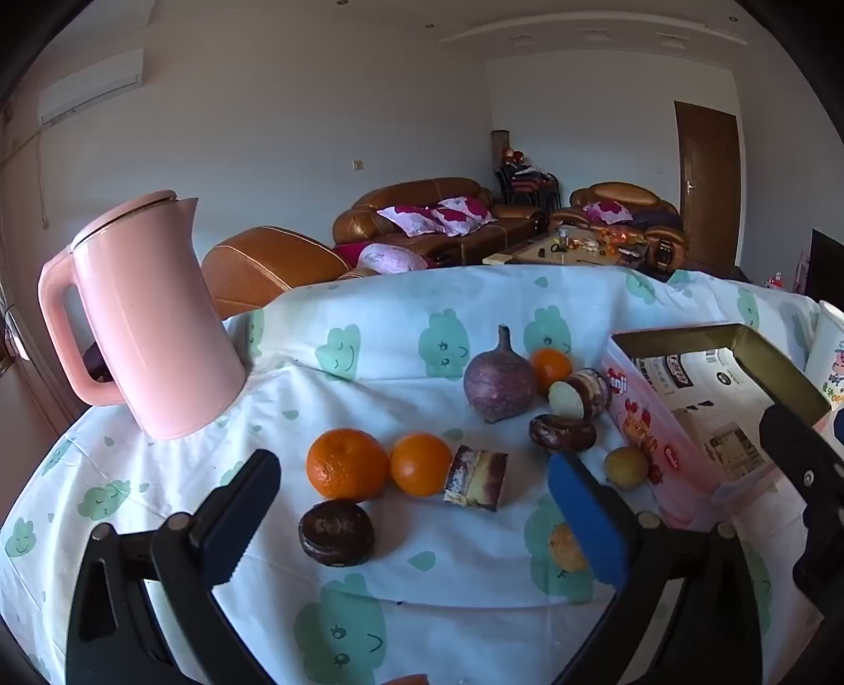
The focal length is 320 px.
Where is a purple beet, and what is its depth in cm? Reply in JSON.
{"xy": [499, 381], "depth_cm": 20.1}
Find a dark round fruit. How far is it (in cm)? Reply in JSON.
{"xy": [335, 534], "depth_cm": 13.8}
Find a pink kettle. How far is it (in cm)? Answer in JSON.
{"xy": [177, 369], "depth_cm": 23.3}
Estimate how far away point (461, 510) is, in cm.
16.3
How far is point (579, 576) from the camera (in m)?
0.115
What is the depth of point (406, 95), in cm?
251.6
